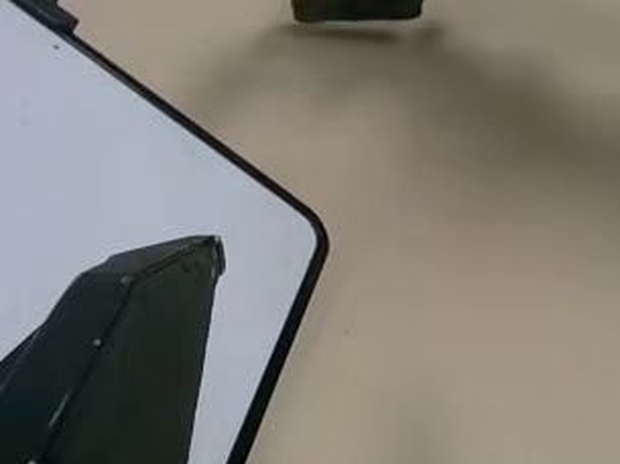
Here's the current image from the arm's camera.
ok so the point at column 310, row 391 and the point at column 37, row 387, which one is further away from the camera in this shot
The point at column 310, row 391
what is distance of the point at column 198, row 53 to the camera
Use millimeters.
405 mm
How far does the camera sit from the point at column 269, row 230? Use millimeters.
261 mm
